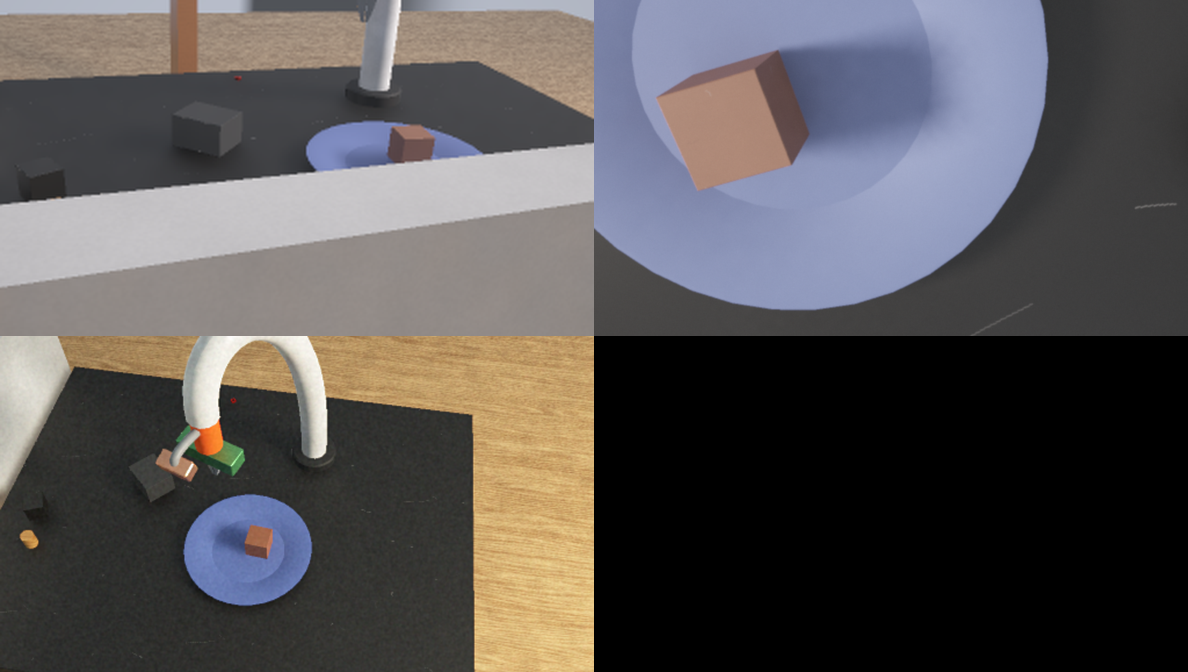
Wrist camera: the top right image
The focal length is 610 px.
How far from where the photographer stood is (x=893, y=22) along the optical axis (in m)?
0.266

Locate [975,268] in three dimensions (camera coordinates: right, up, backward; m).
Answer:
(0.044, -0.052, -0.313)

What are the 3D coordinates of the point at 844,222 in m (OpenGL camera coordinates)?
(-0.023, -0.026, -0.299)

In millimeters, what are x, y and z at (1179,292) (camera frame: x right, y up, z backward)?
(151, -65, -312)

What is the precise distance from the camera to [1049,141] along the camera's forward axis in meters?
0.286

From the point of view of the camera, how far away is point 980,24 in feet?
0.844

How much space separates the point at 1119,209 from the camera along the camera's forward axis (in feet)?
0.974

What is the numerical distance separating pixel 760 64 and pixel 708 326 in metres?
0.160

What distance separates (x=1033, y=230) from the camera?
303 millimetres

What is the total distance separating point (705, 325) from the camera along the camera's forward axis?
333mm

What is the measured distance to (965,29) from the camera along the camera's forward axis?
0.259 m

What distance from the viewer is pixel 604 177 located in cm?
29.1

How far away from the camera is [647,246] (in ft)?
0.986
